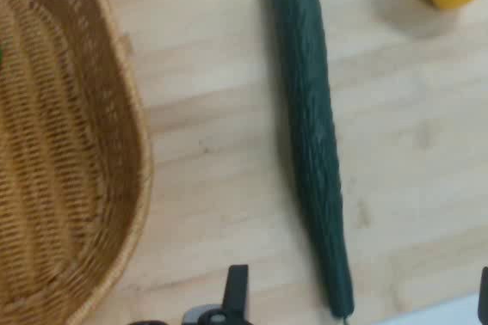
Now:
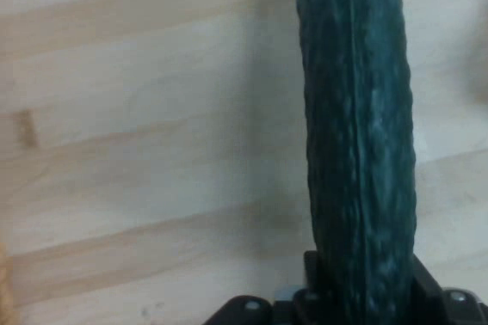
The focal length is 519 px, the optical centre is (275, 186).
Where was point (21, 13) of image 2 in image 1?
out of view
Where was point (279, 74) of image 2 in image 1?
[268, 10]
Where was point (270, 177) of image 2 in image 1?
[267, 66]
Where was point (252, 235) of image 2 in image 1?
[259, 98]
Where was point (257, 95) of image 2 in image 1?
[256, 22]
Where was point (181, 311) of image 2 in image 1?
[221, 141]
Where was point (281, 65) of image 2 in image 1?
[269, 5]
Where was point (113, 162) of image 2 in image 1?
[176, 61]
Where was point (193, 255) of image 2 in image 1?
[226, 110]
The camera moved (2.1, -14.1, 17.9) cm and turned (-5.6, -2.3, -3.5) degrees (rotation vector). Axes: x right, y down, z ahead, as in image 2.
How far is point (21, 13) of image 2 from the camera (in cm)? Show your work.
Match in image 1: out of view, so can't triangulate
Depth by eye: about 25.9 cm
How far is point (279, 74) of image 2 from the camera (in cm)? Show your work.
Match in image 1: (268, 10)
Lens distortion: small
Corrected for the turn = (268, 10) rotated by (5.6, 2.3, 3.5) degrees = (302, -48)
Shift in y = -48 - 74 = -122 px
Pixels from centre = -48 - 186 = -234 px
Depth = (focal length * move down - pixels from centre * move ahead) / shift = (519 * (-14.1) - (-234) * 17.9) / (-122) = (-7317.9 - (-4188.6)) / (-122) = -3129.3 / (-122) = 25.7 cm
